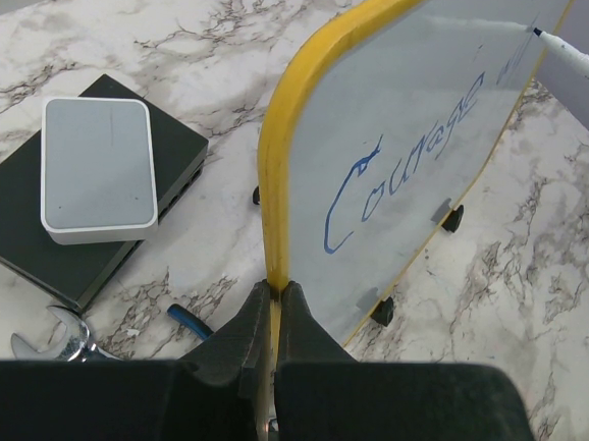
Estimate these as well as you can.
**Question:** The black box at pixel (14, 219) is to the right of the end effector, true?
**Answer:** no

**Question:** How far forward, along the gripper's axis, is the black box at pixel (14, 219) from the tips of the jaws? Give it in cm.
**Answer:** 9.8

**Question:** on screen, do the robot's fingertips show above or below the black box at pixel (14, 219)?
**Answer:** below

